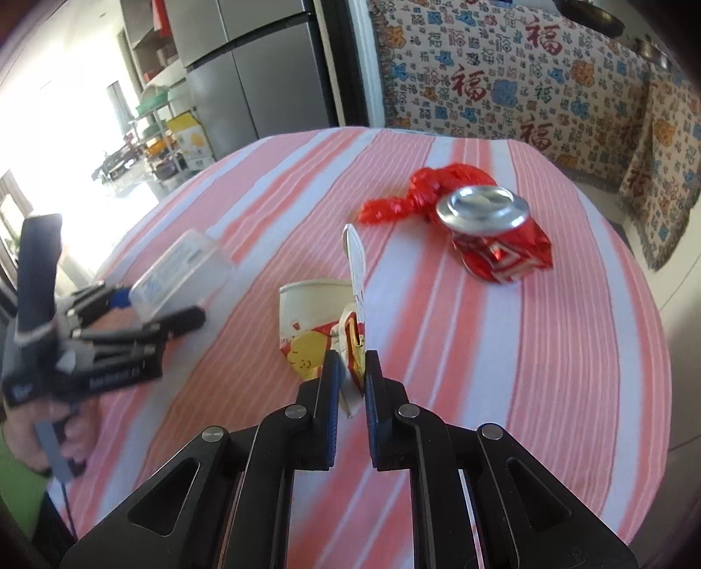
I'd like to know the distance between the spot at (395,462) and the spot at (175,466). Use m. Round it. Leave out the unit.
0.06
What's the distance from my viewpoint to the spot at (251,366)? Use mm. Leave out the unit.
160
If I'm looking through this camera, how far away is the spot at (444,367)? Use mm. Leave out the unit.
142
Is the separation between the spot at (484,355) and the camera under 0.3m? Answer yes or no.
Yes.
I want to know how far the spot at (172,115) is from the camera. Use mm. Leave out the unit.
1415
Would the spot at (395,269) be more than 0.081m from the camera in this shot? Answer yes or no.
Yes.
